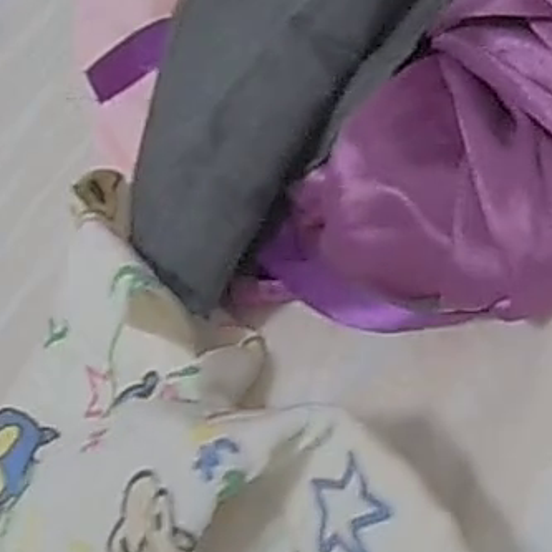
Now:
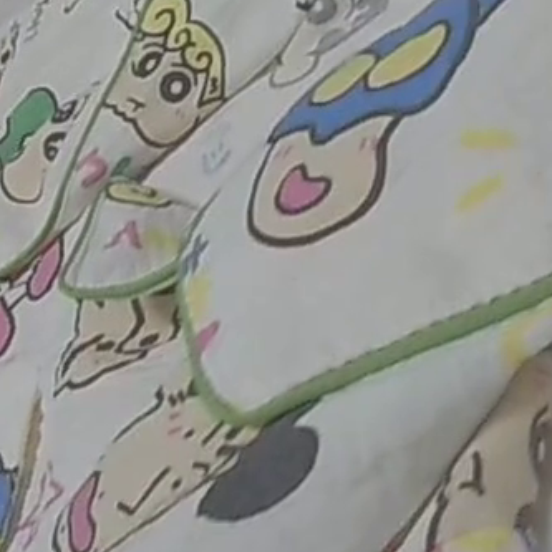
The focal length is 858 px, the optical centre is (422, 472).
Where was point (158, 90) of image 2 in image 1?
out of view
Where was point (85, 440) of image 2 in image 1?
out of view
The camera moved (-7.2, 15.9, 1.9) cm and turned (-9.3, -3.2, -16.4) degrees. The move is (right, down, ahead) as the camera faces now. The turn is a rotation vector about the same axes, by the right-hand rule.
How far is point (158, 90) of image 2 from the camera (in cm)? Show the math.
Match in image 1: out of view, so can't triangulate
Depth by eye ≈ 22.6 cm
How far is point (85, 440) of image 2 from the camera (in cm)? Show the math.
Match in image 1: out of view, so can't triangulate
Depth by eye ≈ 18.5 cm
